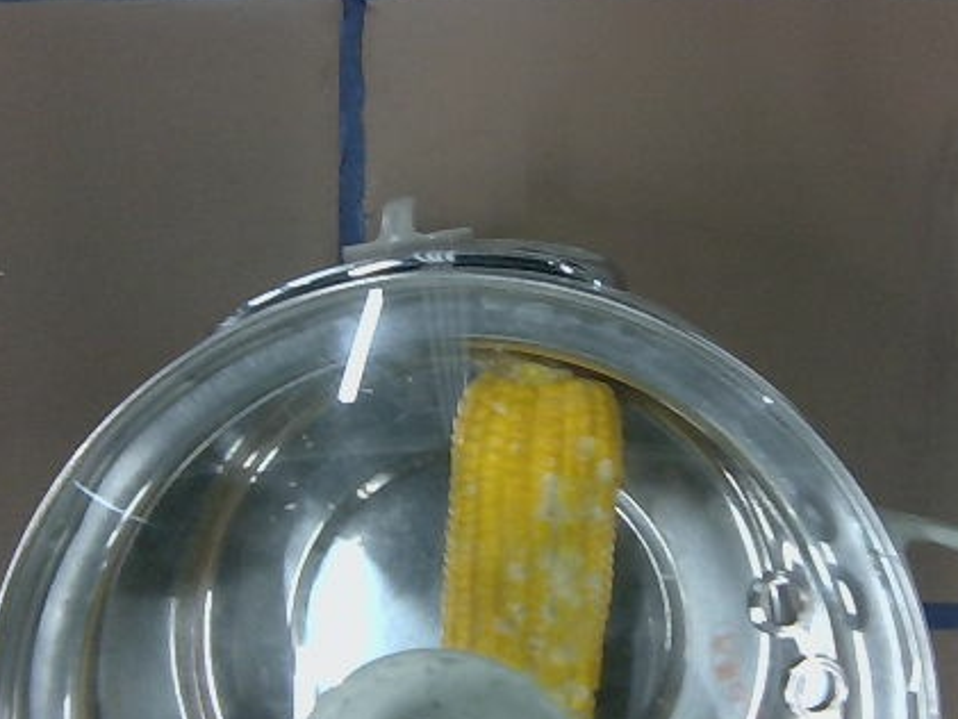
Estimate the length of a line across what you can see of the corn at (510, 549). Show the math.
Real span ≈ 4.8 cm
Edge pixels: (446, 544), (610, 557)
Apparent span = √((610 - 446)² + (557 - 544)²) = 165 px
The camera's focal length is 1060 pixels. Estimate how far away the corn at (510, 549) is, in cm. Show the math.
Distance = focal length · real span / apparent span = 1060 · 4.8 / 165 = 30.8 cm
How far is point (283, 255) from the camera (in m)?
0.396
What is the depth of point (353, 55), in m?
0.391
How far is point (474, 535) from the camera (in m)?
0.306
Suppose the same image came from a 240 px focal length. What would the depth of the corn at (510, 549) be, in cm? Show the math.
Distance = focal length · real span / apparent span = 240 · 4.8 / 165 = 7.0 cm
